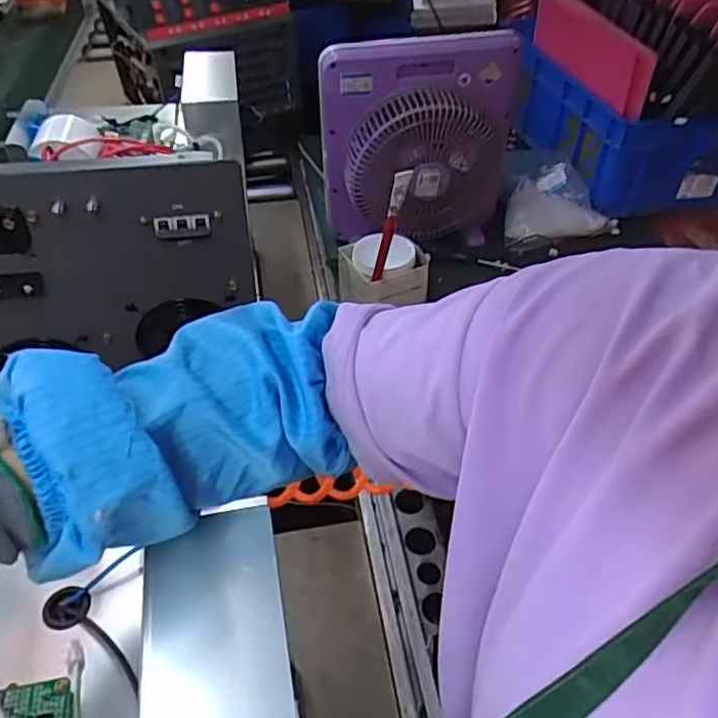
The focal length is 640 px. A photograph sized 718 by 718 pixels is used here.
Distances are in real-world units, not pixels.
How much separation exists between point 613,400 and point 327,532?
601mm

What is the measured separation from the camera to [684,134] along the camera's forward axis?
3.709 feet

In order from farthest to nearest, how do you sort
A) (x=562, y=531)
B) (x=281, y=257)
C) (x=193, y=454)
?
1. (x=281, y=257)
2. (x=193, y=454)
3. (x=562, y=531)

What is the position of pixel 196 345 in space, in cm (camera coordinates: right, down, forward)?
(-9.0, -0.7, 35.7)

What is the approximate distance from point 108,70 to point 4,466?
1544mm

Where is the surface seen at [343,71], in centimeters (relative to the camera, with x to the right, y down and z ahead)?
(-2.2, -42.0, 93.4)

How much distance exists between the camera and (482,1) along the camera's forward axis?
1892 millimetres

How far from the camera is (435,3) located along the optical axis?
5.548 feet

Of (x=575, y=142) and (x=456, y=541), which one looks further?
(x=575, y=142)

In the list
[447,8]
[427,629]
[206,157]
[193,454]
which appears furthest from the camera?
[447,8]

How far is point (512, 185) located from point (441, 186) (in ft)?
0.665

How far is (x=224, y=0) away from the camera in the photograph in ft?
3.718

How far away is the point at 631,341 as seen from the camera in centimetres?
24.6

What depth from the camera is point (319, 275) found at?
1126mm

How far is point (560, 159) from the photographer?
124.5cm

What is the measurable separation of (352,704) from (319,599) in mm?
118

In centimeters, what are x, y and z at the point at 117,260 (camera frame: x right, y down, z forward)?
(-23.7, -9.6, 63.1)

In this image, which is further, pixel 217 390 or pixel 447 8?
pixel 447 8

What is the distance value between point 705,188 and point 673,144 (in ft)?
0.470

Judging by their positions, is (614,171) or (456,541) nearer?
(456,541)

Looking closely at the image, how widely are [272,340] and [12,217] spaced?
35.8cm

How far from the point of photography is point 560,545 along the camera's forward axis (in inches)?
10.12

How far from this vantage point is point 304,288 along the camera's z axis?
1135mm
